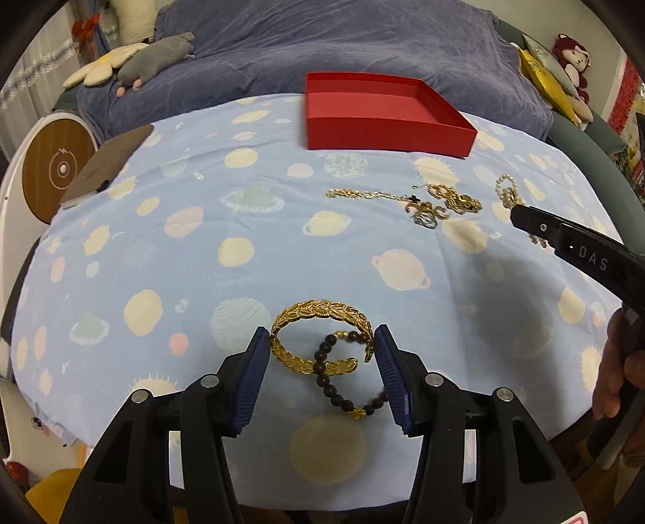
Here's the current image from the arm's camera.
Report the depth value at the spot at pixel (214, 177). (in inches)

It's about 10.8 inches away.

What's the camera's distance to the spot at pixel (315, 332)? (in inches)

That's 7.2 inches.

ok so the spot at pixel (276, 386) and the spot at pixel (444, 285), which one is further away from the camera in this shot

Probably the spot at pixel (444, 285).

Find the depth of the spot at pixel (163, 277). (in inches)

I'd say 8.0 inches.

